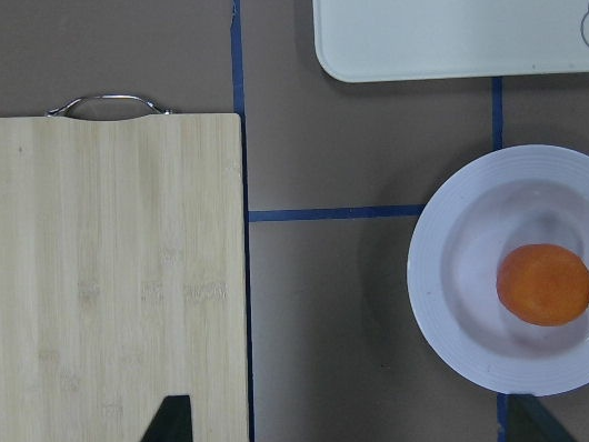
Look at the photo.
How far are pixel 148,295 and pixel 415,373 from each other in cm? A rough figure will do. Don't use digits.
twenty-six centimetres
In this picture, how far from the camera is pixel 447,159 in cm? A rough figure will do. Don't use digits.
forty-eight centimetres
What distance is pixel 148,295 from the camera at in cm? A rough figure will do. Don't use digits.
forty-eight centimetres
Please tell me the depth of pixel 278,161 as seen from the camera. Answer in cm. A rough figure will do. Don't use digits.
forty-eight centimetres
Checking: how far is pixel 415,373 from my camera right now in cm? A rough figure will do. Don't use digits.
forty-nine centimetres
What is the depth value of pixel 26,223 in cm? A rough figure will do. Don't use digits.
forty-eight centimetres
Could you work out the distance between pixel 447,159 and pixel 26,223 in cm? A rough figure will do. Don't use digits.
thirty-nine centimetres
Range to pixel 457,265 in cm? A rough figure will do. Don't use digits.
forty-eight centimetres
